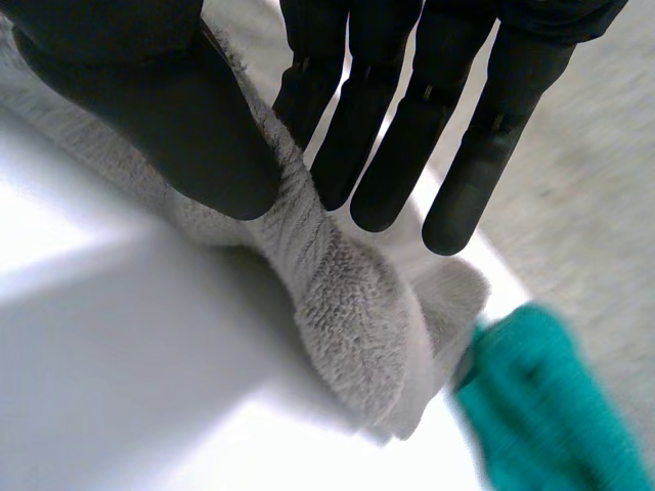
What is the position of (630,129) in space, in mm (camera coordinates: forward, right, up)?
(492, 378, 139)

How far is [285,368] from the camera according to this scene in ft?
0.606

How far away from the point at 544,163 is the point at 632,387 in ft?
1.106

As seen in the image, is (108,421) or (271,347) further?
(271,347)

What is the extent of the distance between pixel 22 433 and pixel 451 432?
0.219 meters

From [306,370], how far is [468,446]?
0.129m

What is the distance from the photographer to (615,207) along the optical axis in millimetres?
518

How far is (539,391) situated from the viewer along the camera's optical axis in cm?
22.8

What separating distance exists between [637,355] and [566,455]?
44.1 cm

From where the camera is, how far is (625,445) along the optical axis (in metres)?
0.219

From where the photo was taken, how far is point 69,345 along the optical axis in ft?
0.422

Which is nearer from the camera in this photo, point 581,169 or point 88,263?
point 88,263

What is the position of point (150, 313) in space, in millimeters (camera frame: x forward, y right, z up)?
(155, -67, -27)

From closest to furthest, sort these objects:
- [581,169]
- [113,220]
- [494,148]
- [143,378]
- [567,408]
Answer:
[494,148] → [143,378] → [113,220] → [567,408] → [581,169]

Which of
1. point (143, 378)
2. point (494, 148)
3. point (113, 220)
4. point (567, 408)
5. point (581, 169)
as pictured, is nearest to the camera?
point (494, 148)

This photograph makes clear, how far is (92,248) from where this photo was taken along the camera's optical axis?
0.504 feet

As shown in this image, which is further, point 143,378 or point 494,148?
point 143,378

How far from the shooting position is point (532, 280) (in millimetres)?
586

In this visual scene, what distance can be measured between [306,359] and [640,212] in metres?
0.523

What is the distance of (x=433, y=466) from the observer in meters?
0.215

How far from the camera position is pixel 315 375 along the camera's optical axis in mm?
195

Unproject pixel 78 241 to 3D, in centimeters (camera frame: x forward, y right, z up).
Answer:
(15.1, -9.3, 0.0)
